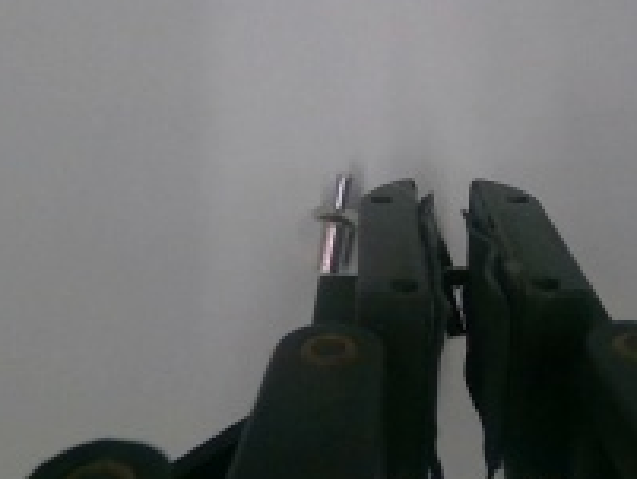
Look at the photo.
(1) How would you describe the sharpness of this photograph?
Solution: The photograph is somewhat soft and blurry.
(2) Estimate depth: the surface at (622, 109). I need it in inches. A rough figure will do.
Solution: 5
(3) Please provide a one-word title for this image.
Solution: Gripper
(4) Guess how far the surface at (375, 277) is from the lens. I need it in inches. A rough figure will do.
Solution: 3
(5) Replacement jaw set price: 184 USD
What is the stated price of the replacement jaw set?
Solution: 184 USD
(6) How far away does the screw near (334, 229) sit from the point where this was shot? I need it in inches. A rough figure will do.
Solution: 5
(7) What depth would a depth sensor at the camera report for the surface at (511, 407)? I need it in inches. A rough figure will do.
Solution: 3
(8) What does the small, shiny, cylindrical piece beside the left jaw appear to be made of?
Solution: It appears to be made of metal.
